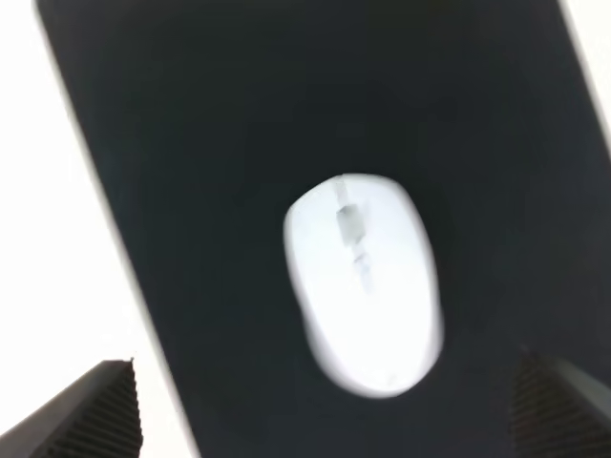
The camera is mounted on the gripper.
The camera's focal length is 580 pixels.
what is distance of pixel 36,114 to the camera
In mm, please. 256 millimeters
Checking: how far is pixel 8,199 from my camera right now? In mm, please. 255 millimeters
distance camera pixel 352,249
In mm, please. 271 millimeters
How far away does pixel 86,18 sit from the point where this was shot? In mm, please. 258 millimeters
the depth at pixel 283,376? In mm, please. 279 millimeters
Say the depth of pixel 372,130. In mm, please. 271 millimeters
how far away is pixel 36,114 from pixel 352,249
In mm, please. 153 millimeters
